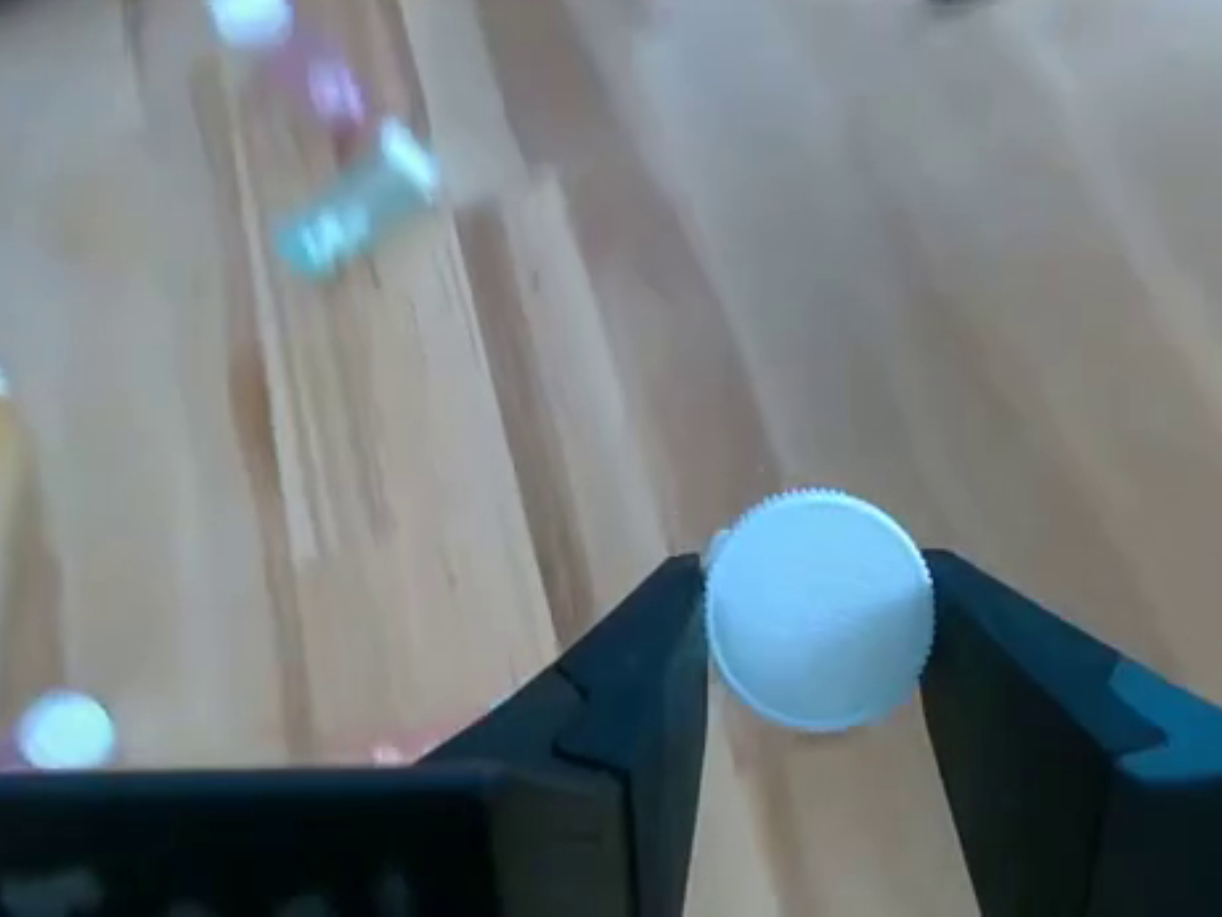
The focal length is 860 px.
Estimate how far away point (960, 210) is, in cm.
29.9
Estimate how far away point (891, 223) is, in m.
0.302
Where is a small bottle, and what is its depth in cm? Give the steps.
Location: (383, 189)
Endpoints: (299, 271), (423, 148)
Span in pixels = sqrt((423 - 299)^2 + (271 - 148)^2) = 175 px
Real span ≈ 7.1 cm
Distance from the camera = focal length * real span / span in pixels = 860 * 7.1 / 175 = 34.9 cm
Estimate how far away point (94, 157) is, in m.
0.382
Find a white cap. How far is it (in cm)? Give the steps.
Location: (817, 602)
Endpoints: (819, 491), (819, 730)
Span in pixels = 730 - 491 = 239 px
Real span ≈ 2.6 cm
Distance from the camera = focal length * real span / span in pixels = 860 * 2.6 / 239 = 9.4 cm
